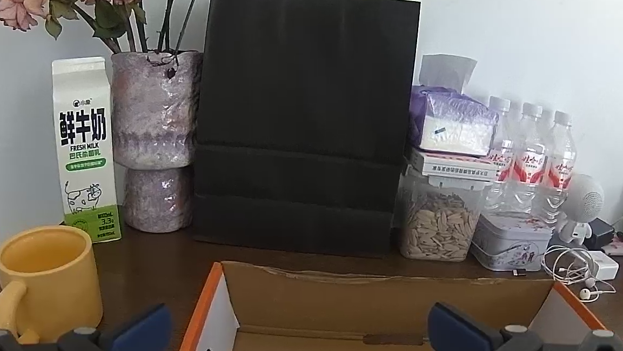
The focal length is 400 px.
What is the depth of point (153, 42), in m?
0.466
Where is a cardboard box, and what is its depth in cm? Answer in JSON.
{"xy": [390, 295], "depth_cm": 34.1}
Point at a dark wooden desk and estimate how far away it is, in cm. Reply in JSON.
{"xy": [152, 267], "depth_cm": 44.6}
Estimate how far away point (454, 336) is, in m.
0.111
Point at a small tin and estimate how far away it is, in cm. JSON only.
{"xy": [511, 240], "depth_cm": 49.2}
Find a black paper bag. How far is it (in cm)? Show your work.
Position in the image: (303, 116)
Opposite edges: (202, 76), (408, 98)
Span in pixels = sqrt((408 - 202)^2 + (98 - 76)^2) = 207 px
Real span ≈ 24.7 cm
Depth = focal length * real span / span in pixels = 400 * 24.7 / 207 = 47.7 cm
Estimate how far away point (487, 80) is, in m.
0.551
